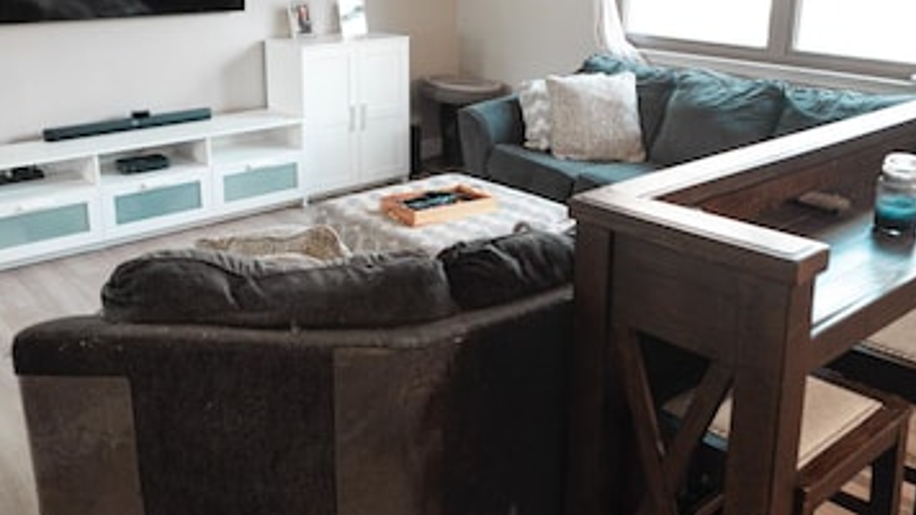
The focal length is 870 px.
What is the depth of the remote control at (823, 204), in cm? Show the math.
Opposite edges: (796, 198), (851, 206)
True size across the line of sight ≈ 13.7 cm
Size in pixels = sqrt((851 - 796)^2 + (206 - 198)^2) = 56 px
Distance from the camera = focal length * true size / size in pixels = 870 * 13.7 / 56 = 212.8 cm
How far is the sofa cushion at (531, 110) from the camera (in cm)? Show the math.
Opposite edges: (530, 79), (537, 150)
True size across the line of sight ≈ 36.0 cm
Size in pixels = sqrt((537 - 530)^2 + (150 - 79)^2) = 71 px
Distance from the camera = focal length * true size / size in pixels = 870 * 36.0 / 71 = 441.1 cm
